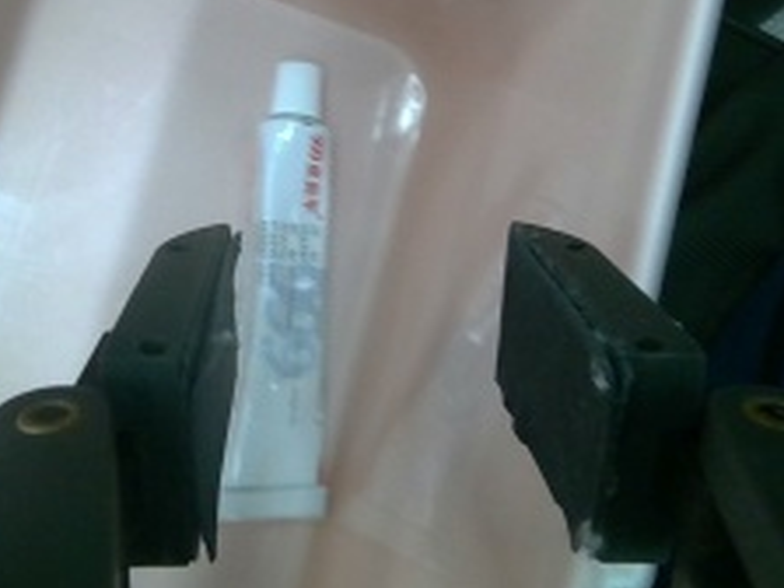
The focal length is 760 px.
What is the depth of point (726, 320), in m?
0.308
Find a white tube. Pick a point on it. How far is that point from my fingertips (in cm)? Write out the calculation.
Where the fingertips would meet: at (362, 288), depth: about 11.4 cm
White tube: at (274, 453), depth: about 20.9 cm
Ahead = object depth - fingertip depth = 20.9 - 11.4 = 9.5 cm
Right of the fingertips: about -1.6 cm
Down from the fingertips: about 5.2 cm
Distance = sqrt(ahead^2 + right^2 + down^2) = sqrt(9.5^2 + (-1.6)^2 + 5.2^2) = 10.9 cm
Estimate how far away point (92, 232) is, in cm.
21.7
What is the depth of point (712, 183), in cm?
30.5
